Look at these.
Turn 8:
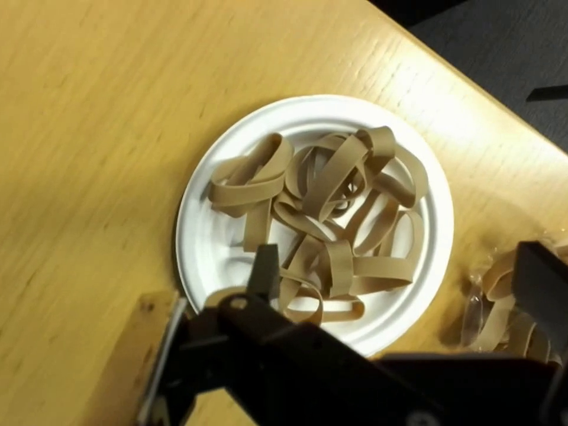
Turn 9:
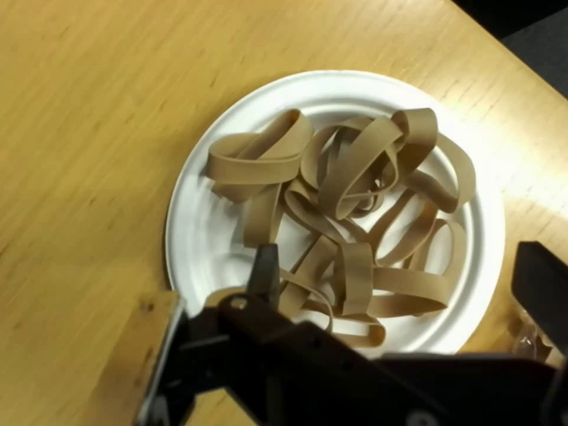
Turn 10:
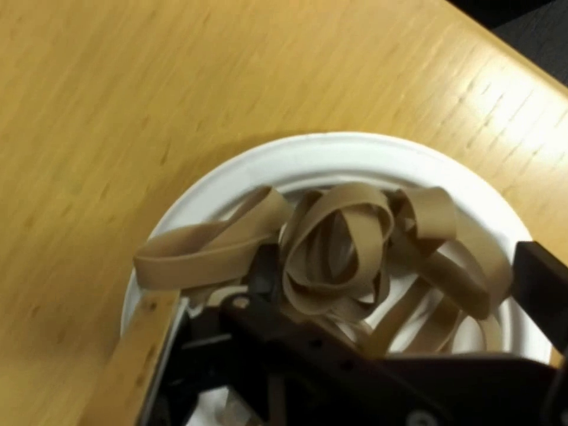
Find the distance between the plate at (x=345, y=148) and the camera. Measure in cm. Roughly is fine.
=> Approx. 16 cm.
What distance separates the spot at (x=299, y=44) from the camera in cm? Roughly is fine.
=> Approx. 17 cm.
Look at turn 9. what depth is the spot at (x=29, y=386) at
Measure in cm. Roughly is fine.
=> Approx. 24 cm.
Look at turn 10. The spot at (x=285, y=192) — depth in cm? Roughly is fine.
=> Approx. 16 cm.
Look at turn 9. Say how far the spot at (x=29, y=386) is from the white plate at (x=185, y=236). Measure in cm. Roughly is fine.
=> Approx. 12 cm.
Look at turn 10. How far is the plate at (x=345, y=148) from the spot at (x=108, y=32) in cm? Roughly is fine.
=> Approx. 10 cm.
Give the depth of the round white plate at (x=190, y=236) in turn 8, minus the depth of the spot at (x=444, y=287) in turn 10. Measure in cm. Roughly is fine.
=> 11 cm.
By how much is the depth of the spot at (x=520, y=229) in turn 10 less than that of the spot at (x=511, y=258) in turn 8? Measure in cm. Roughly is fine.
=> 12 cm.
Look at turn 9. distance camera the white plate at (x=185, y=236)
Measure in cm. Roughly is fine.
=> Approx. 22 cm.
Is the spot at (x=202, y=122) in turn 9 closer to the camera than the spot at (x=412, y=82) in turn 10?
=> No.
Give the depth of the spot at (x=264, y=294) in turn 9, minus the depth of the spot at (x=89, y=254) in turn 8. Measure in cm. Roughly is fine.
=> -14 cm.
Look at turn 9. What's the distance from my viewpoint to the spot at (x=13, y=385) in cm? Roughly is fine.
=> Approx. 24 cm.
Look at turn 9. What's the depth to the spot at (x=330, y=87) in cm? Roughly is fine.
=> Approx. 22 cm.
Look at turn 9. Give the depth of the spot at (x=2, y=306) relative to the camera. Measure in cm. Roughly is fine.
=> Approx. 24 cm.
